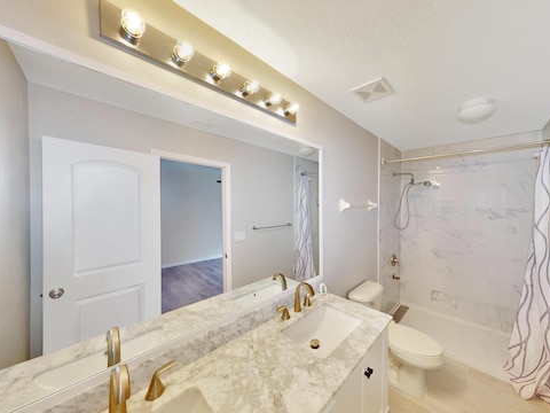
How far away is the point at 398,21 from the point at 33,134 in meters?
1.38

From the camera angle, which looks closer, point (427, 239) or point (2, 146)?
point (2, 146)

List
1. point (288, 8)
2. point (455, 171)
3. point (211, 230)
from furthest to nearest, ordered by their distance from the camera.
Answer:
point (455, 171) > point (211, 230) > point (288, 8)

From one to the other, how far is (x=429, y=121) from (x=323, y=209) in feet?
4.35

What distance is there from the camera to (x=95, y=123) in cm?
85

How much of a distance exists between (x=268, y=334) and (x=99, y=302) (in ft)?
2.30

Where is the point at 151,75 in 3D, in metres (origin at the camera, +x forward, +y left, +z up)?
(0.92, 0.46, 0.51)

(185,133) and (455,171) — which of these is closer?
(185,133)

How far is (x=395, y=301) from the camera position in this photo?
2.58 m

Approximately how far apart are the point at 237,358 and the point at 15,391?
24.4 inches

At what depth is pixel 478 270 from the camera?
2.06 meters

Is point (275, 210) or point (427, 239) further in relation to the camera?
point (427, 239)

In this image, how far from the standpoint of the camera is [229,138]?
1.17m

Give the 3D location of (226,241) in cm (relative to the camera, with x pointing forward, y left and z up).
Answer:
(121, 24, -19)

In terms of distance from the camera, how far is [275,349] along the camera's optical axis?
97 centimetres

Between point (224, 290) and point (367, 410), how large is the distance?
3.21 ft

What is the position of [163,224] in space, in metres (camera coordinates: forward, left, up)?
(1.01, 0.46, -0.08)

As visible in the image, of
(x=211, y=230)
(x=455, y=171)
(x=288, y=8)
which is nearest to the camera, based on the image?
(x=288, y=8)

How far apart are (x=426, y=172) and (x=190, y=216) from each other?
2.78m

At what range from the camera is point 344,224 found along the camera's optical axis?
1.76 metres

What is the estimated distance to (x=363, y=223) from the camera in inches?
78.3

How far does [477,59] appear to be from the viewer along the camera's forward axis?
0.94 meters

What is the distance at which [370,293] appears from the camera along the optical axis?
70.2 inches
